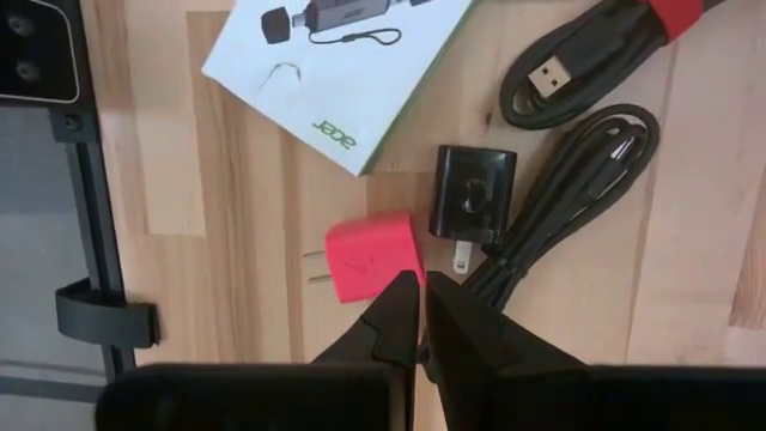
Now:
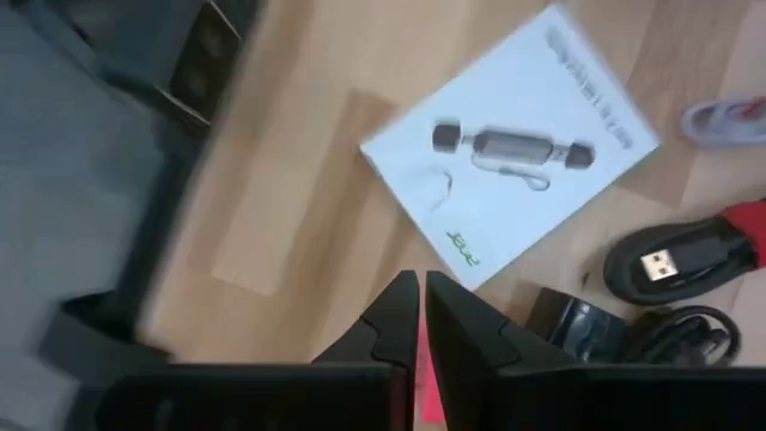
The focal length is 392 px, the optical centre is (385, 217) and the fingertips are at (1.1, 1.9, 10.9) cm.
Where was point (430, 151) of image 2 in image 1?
[267, 45]
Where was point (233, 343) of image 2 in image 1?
[194, 283]
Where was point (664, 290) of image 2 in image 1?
[562, 103]
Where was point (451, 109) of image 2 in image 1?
out of view
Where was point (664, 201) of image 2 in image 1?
out of view
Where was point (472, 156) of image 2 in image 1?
[309, 34]
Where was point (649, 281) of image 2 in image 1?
[544, 100]
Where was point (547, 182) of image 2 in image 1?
[398, 31]
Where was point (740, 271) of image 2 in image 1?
[649, 50]
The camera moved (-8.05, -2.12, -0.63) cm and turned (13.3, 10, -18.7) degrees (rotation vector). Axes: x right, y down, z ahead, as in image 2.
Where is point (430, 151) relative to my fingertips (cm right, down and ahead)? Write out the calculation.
In image 1: (267, 45)
Lens distortion: small
Corrected for the turn = (267, 45) rotated by (-13.3, -10, 18.7) degrees = (249, 100)
Disparity in x = 249 − 430 = -181 px
Pixels from centre = 249 − 385 = -136 px
Depth = (focal length × move right − pixels from centre × move ahead) ÷ disparity = (392 × (-8.05) − (-136) × (-0.63)) ÷ (-181) = (-3155.6 − 85.68) ÷ (-181) = -3241.28 ÷ (-181) = 17.9 cm
Right of the camera = (x − centre x) × depth ÷ focal length = (430 − 385) × 17.9 ÷ 392 = 2.1 cm
Down from the camera = (y − centre y) × depth ÷ focal length = (151 − 217) × 17.9 ÷ 392 = -3.0 cm
From the fingertips = (right, down, depth) − fingertips = (2.1, -3.0, 17.9) − (1.1, 1.9, 10.9) = (1.0, -4.9, 7.0) cm
Is that point where the fingertips would close? no
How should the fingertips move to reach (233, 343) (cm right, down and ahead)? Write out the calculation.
In image 1: (194, 283)
Lens distortion: small
Corrected for the turn = (194, 283) rotated by (-13.3, -10, 18.7) degrees = (58, 304)
Disparity in x = 58 − 233 = -175 px
Pixels from centre = 58 − 385 = -327 px
Depth = (focal length × move right − pixels from centre × move ahead) ÷ disparity = (392 × (-8.05) − (-327) × (-0.63)) ÷ (-175) = (-3155.6 − 206.01) ÷ (-175) = -3361.61 ÷ (-175) = 19.2 cm
Right of the camera = (x − centre x) × depth ÷ focal length = (233 − 385) × 19.2 ÷ 392 = -7.4 cm
Down from the camera = (y − centre y) × depth ÷ focal length = (343 − 217) × 19.2 ÷ 392 = 6.2 cm
From the fingertips = (right, down, depth) − fingertips = (-7.4, 6.2, 19.2) − (1.1, 1.9, 10.9) = (-8.5, 4.3, 8.3) cm
Is that point where the fingertips would close? no
